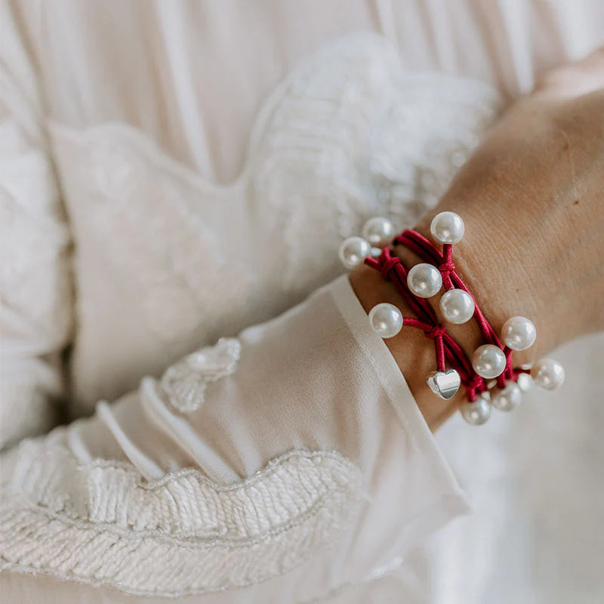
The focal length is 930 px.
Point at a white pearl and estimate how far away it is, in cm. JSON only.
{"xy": [457, 306], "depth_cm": 28.0}
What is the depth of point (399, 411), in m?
0.294
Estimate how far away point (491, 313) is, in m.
0.294
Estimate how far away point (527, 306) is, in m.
0.298
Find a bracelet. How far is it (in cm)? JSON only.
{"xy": [455, 309], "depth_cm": 28.1}
